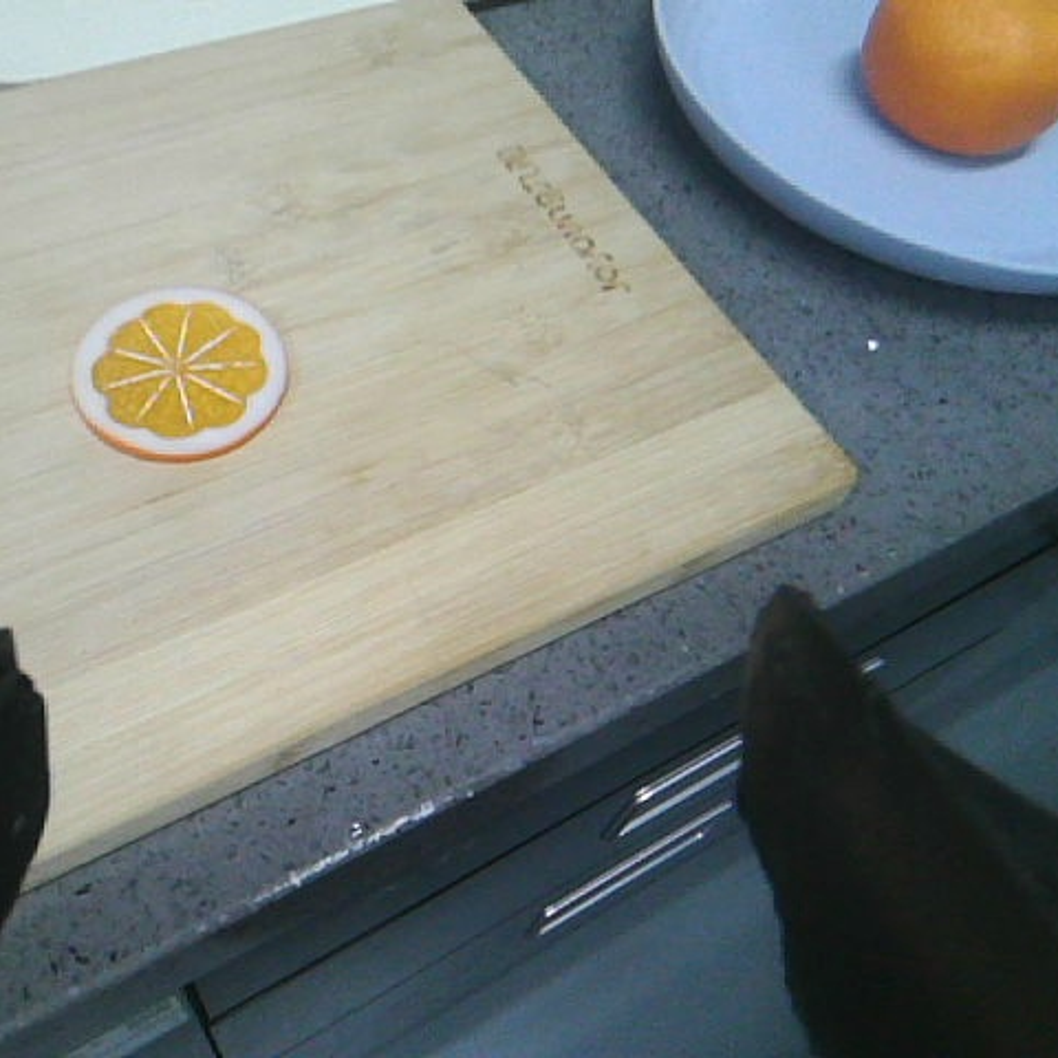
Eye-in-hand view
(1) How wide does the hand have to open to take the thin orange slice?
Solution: 5.6 cm.
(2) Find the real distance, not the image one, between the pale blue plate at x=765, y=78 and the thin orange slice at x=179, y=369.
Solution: 26.1 cm.
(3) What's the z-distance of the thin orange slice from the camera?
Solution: 29.5 cm.
